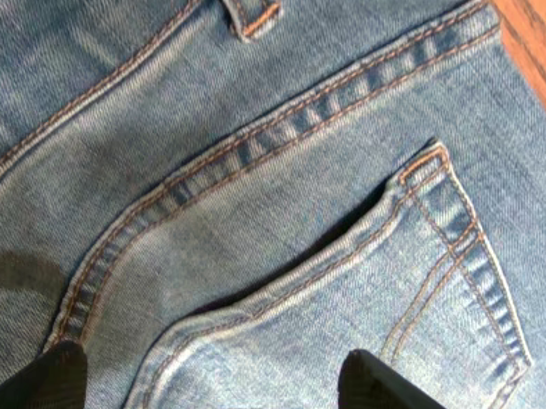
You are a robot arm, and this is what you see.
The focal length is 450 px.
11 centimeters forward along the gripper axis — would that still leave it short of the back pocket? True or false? false
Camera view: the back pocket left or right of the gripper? right
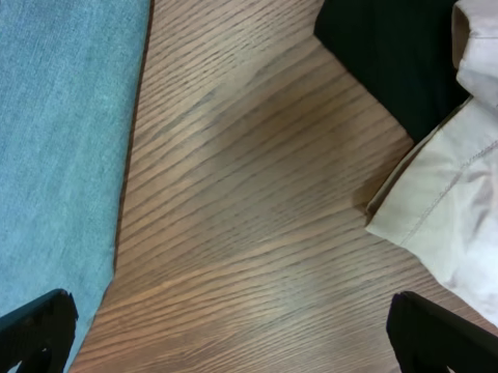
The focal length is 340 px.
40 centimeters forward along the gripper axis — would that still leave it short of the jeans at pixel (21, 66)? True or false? false
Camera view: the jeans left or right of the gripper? left
